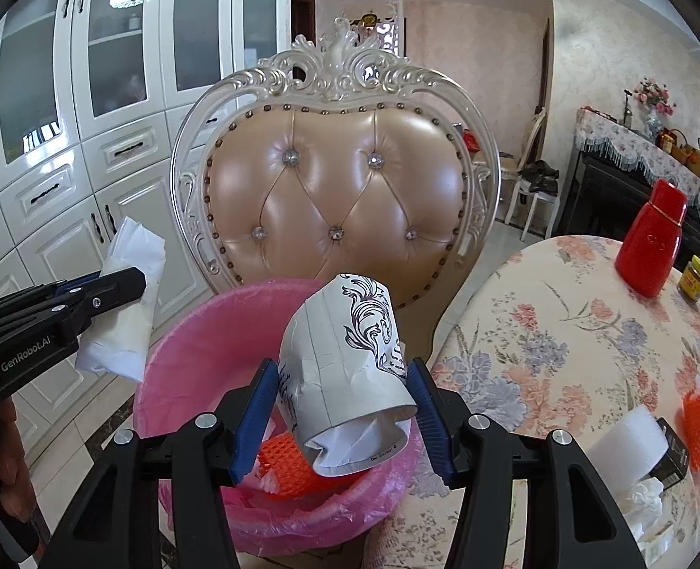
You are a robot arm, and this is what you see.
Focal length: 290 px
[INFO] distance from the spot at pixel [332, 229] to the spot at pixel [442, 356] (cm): 25
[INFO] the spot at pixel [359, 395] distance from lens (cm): 9
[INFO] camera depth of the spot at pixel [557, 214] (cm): 196
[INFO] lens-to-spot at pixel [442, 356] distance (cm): 29
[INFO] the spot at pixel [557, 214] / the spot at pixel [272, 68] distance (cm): 248
